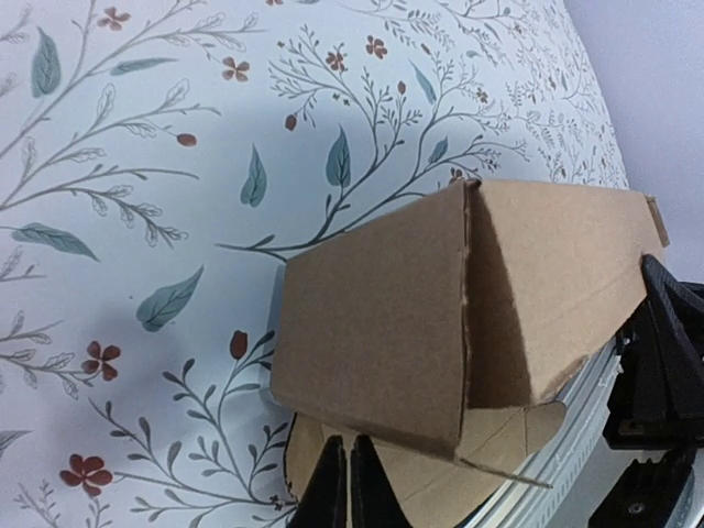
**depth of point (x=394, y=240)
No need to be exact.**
about 4 in

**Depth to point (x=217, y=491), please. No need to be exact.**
about 5 in

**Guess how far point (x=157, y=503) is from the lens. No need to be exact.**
about 4 in

